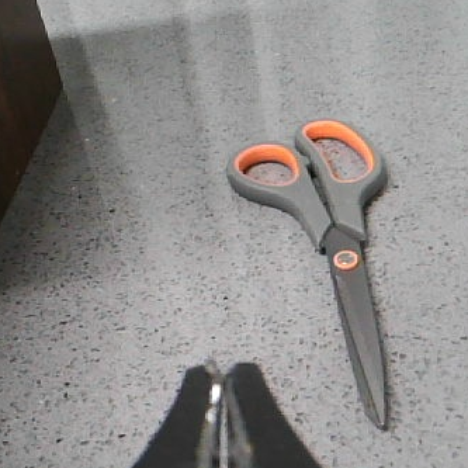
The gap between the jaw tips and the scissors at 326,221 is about 21cm.
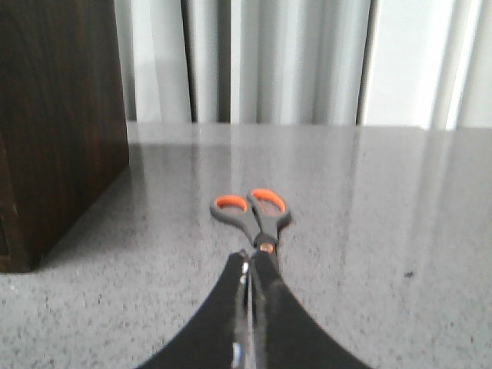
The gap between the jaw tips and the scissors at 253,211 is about 27cm.
